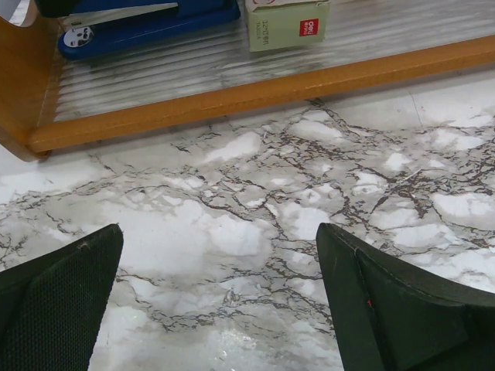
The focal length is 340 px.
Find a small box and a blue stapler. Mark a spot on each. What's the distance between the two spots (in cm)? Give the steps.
Small box: pixel (287, 22), depth: about 22.8 cm
Blue stapler: pixel (143, 23), depth: about 26.9 cm
Difference in the image plane: about 11.1 cm
Depth difference = 26.9 - 22.8 = 4.1 cm
Straight-line distance = sqrt(difference in the image plane^2 + depth difference^2) = sqrt(11.1^2 + 4.1^2) = 11.8 cm
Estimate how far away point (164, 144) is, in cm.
24.0
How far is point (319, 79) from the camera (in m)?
0.22
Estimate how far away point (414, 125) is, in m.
0.22
